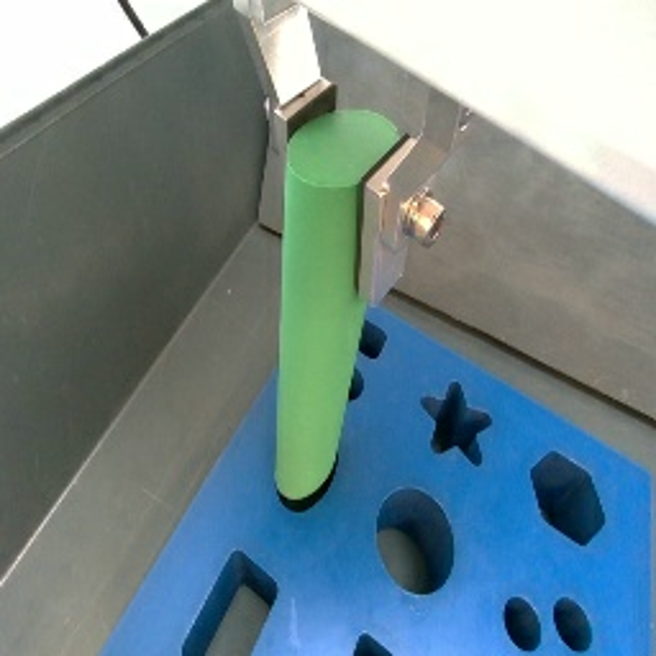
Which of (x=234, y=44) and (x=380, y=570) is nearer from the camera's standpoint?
(x=380, y=570)

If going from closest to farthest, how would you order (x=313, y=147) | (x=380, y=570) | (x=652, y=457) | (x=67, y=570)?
(x=313, y=147) → (x=380, y=570) → (x=67, y=570) → (x=652, y=457)

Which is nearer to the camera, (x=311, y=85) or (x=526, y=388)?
(x=311, y=85)

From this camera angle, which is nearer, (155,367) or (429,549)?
(429,549)

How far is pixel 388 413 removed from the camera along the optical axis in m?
0.252

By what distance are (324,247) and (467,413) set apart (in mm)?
182

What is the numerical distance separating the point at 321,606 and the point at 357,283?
130 mm

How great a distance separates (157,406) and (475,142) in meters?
0.304

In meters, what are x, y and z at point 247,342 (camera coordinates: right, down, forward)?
(-0.061, 0.009, 0.334)

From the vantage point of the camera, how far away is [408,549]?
25.7 cm

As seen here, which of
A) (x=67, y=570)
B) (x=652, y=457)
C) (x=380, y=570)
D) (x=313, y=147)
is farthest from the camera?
(x=652, y=457)

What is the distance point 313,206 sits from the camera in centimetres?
11.2

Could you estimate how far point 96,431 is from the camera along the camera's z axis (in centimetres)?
27.7

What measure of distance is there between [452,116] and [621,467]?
237 millimetres

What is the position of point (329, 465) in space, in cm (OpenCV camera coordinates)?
(0.4, 5.2, 20.3)

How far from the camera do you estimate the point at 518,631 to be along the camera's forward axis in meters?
0.212

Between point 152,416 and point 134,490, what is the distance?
0.043 meters

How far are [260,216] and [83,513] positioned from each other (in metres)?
0.247

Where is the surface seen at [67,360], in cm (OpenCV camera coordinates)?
(-16.1, 1.5, 25.2)

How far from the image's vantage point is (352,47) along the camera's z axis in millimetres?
359

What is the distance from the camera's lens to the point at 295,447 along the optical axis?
7.18 inches

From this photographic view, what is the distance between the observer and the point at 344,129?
123 mm

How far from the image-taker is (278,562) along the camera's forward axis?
0.668 ft
